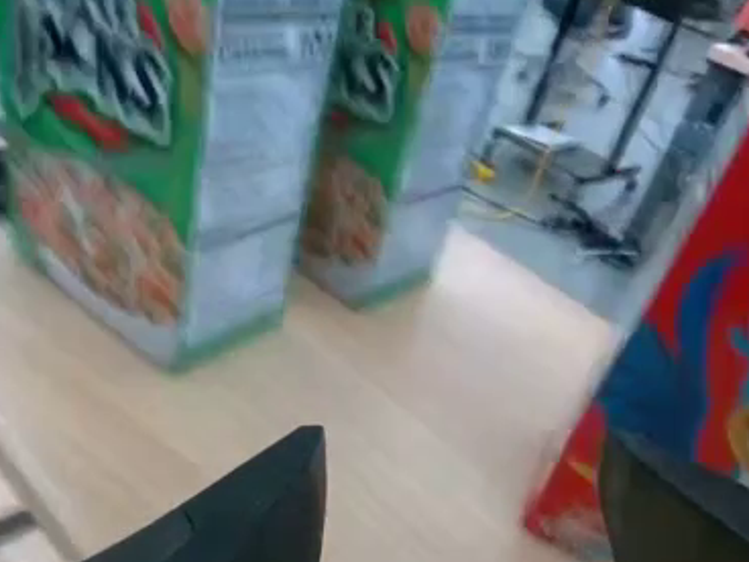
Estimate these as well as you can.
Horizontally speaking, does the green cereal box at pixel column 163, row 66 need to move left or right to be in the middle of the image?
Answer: Right.
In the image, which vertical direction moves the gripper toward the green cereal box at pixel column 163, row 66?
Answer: Up.
